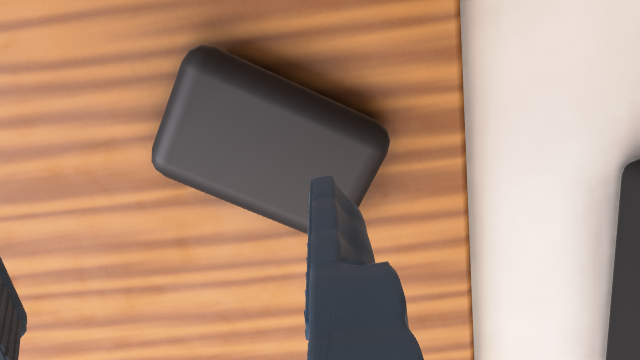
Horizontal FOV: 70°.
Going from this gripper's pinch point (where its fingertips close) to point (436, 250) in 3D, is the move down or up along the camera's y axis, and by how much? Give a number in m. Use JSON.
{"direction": "down", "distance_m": 0.037}

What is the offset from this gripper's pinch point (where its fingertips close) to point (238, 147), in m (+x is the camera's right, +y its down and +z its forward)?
(-0.048, -0.035, 0.089)

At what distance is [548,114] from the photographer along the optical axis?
0.32 meters

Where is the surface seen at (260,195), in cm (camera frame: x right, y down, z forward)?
(-3.8, 1.0, 29.3)

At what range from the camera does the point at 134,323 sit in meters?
0.37

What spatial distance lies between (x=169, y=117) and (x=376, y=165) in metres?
0.13

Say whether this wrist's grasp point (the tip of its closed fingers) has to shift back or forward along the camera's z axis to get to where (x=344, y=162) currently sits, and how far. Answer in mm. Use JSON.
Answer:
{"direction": "forward", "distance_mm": 92}

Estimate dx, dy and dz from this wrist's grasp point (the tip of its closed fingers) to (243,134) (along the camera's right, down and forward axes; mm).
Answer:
(-44, -43, 86)

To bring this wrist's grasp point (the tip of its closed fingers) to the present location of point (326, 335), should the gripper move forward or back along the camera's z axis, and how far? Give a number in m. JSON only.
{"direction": "back", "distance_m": 0.099}

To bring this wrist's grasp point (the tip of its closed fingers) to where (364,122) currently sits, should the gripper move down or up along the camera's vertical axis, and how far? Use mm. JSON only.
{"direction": "up", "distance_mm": 51}

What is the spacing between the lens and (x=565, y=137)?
12.97 inches

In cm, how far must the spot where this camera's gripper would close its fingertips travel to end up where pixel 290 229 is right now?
14.7

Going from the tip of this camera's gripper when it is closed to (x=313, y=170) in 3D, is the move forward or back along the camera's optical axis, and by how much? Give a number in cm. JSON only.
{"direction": "forward", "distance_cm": 9.4}

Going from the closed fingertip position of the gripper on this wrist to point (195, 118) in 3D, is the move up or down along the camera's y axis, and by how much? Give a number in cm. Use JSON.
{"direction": "up", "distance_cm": 5.2}

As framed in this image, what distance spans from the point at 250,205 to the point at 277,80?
81 millimetres

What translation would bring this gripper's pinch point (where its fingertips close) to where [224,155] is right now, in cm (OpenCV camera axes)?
(-5.6, -3.1, 9.0)

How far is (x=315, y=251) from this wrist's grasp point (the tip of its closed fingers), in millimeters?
64

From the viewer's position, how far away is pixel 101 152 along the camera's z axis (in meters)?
0.32

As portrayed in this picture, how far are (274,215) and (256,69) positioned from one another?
0.09 m

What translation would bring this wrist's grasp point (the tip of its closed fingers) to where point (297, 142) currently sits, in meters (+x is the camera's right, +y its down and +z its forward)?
(-0.012, -0.038, 0.088)
